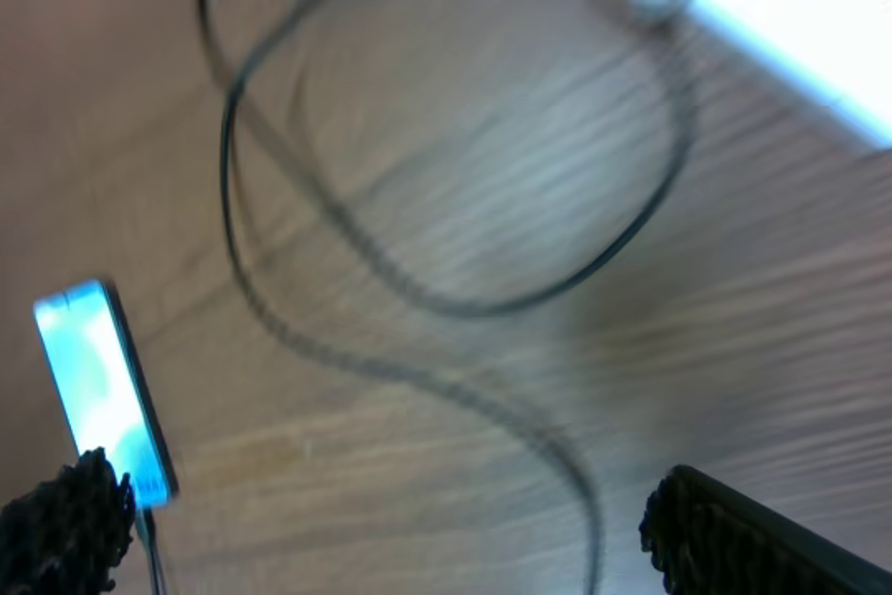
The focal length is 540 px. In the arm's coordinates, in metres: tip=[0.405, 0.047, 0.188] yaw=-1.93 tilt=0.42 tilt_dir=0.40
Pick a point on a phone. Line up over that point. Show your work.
Phone: pixel (81, 321)
Where the gripper would land: (515, 315)
Offset right in the image ~ -0.294 m
Offset up in the image ~ -0.020 m
Image right, in the arm's axes = (cos(yaw), sin(yaw)) = (cos(-1.93), sin(-1.93)) = (-0.352, -0.936)
Image up, in the arm's axes = (-sin(yaw), cos(yaw)) = (0.936, -0.352)
Move = offset right * image right + offset up * image up = -0.294 * (-0.352, -0.936) + (-0.020) * (0.936, -0.352) = (0.085, 0.282) m
Target = tip + move = (0.405, 0.047) + (0.085, 0.282) = (0.490, 0.329) m
Distance to move = sqrt(0.085**2 + 0.282**2) = 0.295 m
Already lined up (within 0.02 m)? 0.295 >= 0.02, so no
